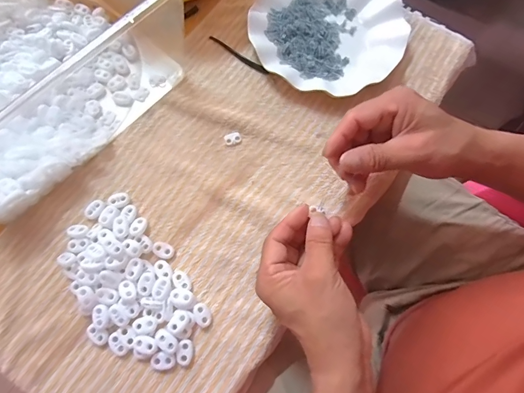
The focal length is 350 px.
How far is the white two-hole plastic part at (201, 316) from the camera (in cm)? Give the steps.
Edge pixels: (202, 302), (202, 328)
Actual size ≈ 2.4 cm
Apparent size = 328 − 302 = 26 px
Distance = focal length × actual size / apparent size = 350 × 2.4 / 26 = 32.3 cm
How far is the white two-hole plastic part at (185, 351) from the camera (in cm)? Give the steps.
Edge pixels: (188, 339), (181, 366)
Actual size ≈ 2.6 cm
Apparent size = √((188 − 181)² + (366 − 339)²) = 28 px
Distance = focal length × actual size / apparent size = 350 × 2.6 / 28 = 32.5 cm
